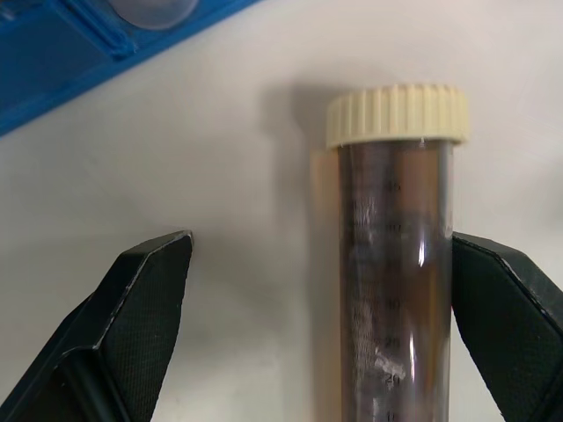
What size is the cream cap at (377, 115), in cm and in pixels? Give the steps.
Actual size ≈ 3.2 cm
Edges: (328, 117), (467, 112)
Size in pixels = sqrt((467 - 328)^2 + (117 - 112)^2) = 139 px
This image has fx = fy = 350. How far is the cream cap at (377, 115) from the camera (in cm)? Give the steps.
Distance = focal length * actual size / size in pixels = 350 * 3.2 / 139 = 8.1 cm
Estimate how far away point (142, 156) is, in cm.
10.6
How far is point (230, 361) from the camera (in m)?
0.106
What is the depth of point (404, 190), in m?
0.079
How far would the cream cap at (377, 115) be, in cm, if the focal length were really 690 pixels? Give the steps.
Distance = focal length * actual size / size in pixels = 690 * 3.2 / 139 = 15.9 cm
